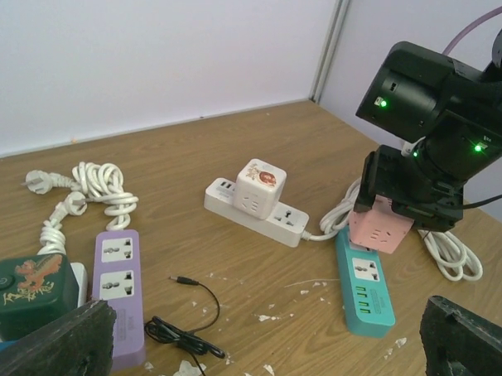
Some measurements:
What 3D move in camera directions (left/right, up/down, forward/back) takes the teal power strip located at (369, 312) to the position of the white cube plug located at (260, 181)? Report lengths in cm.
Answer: 12.8 cm left, 15.7 cm up, 5.0 cm forward
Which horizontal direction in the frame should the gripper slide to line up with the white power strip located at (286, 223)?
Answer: Right
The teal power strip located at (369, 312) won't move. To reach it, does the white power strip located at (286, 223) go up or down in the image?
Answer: Down
